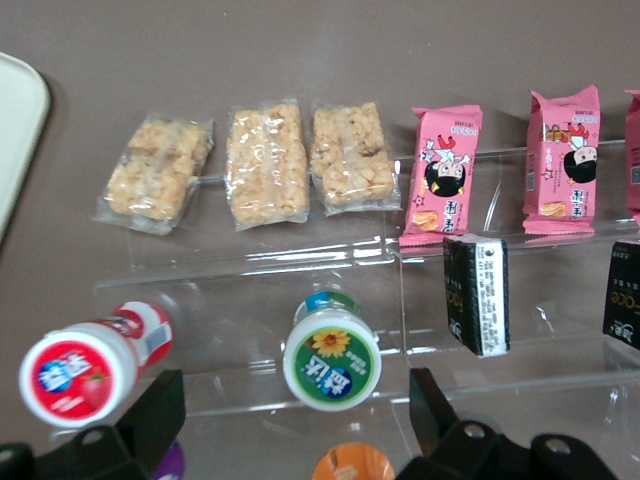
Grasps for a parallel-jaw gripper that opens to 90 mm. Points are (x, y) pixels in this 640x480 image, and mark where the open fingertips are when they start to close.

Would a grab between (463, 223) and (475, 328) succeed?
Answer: No

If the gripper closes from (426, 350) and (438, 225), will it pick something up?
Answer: No

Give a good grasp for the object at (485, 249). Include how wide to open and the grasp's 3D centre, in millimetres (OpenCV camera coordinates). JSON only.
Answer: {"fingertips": [[426, 293], [513, 278]], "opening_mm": 63, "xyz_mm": [102, 32, 269]}

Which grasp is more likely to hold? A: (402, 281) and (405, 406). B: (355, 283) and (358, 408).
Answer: B

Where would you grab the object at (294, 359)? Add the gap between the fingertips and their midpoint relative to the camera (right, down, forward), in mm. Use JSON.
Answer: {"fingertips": [[269, 354], [390, 341]], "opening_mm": 77, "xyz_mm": [3, 68, 245]}

